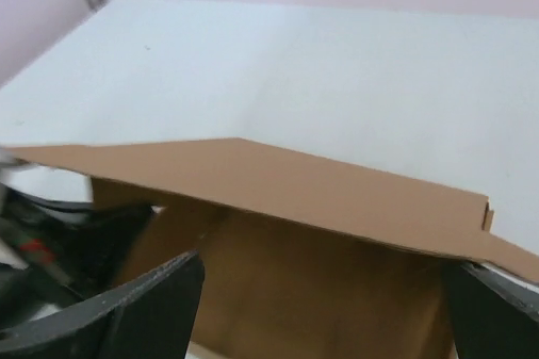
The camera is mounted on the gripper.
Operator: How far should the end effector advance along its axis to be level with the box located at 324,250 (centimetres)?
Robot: 13.5 centimeters more.
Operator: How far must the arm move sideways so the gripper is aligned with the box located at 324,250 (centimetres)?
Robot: That's 0.7 centimeters right.
